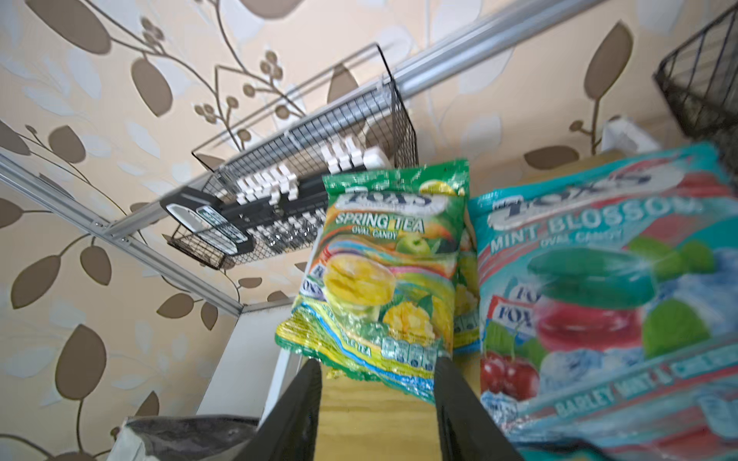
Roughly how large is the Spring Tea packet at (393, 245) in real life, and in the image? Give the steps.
Actual span ~ 16.1 cm
Edge pixels: (353, 377), (417, 168)
Apparent span = sqrt((417 - 353)**2 + (377 - 168)**2) = 219 px
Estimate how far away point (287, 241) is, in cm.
37.3
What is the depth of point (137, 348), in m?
0.701
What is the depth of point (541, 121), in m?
0.383
